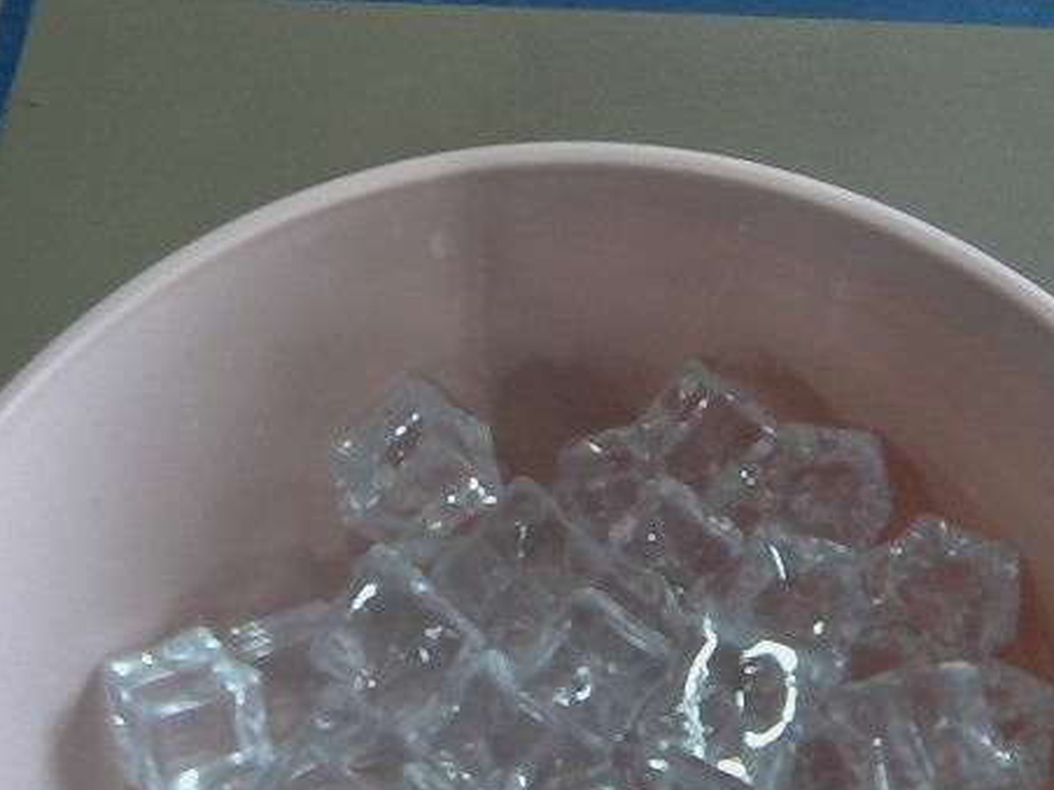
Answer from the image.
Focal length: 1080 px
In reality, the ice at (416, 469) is 1.2 in wide.
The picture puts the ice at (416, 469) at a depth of 7.8 in.
